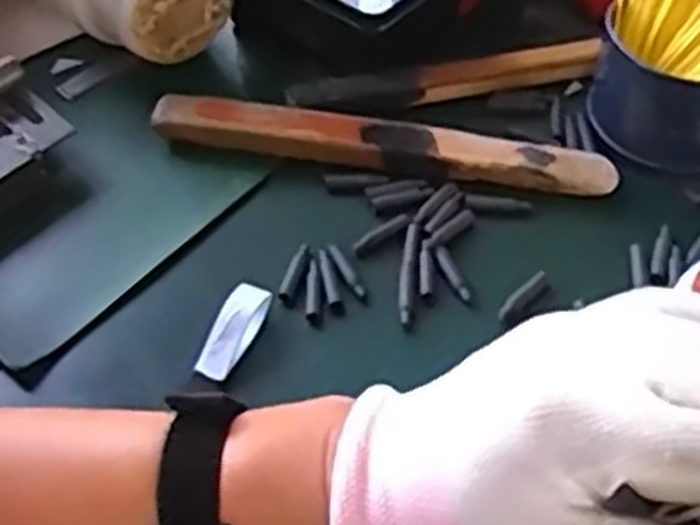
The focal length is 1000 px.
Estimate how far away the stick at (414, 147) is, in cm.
60.4
